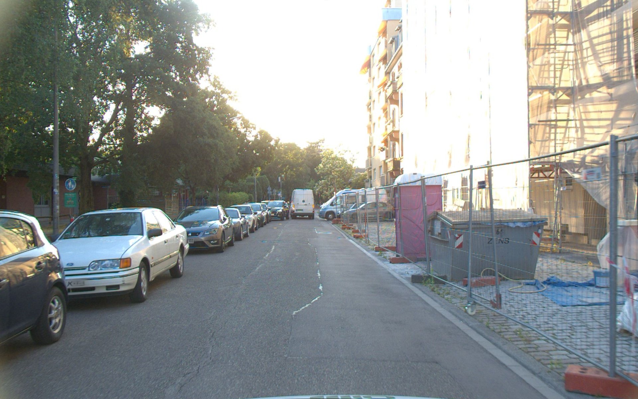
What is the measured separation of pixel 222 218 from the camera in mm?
17657

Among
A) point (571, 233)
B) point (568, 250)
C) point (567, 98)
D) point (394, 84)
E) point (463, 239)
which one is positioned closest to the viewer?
point (463, 239)

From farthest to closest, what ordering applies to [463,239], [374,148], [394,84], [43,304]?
[374,148] > [394,84] > [463,239] > [43,304]

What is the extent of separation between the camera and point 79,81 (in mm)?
15584

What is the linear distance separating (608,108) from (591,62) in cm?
238

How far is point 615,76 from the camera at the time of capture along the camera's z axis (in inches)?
521

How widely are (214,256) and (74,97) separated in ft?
24.9

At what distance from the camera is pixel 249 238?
23.8m

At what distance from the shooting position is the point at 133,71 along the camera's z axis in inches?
967

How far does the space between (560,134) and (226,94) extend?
42.4 meters

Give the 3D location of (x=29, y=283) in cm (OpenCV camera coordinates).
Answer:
(-290, 82, 528)

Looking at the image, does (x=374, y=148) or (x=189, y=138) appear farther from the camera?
(x=374, y=148)

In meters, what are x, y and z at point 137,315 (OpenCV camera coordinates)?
(-2.55, 1.55, 7.32)

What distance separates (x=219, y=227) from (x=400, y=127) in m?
31.8

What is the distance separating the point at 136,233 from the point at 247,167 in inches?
1783

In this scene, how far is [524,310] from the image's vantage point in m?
7.48

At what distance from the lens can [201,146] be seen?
91.5 ft

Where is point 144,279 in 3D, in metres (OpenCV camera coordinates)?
(-2.79, 1.22, 8.33)

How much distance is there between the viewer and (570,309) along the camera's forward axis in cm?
748

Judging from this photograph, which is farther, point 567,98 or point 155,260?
point 567,98

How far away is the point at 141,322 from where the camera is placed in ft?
22.8

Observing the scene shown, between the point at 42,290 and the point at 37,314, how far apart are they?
0.24 m

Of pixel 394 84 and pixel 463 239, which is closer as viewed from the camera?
pixel 463 239
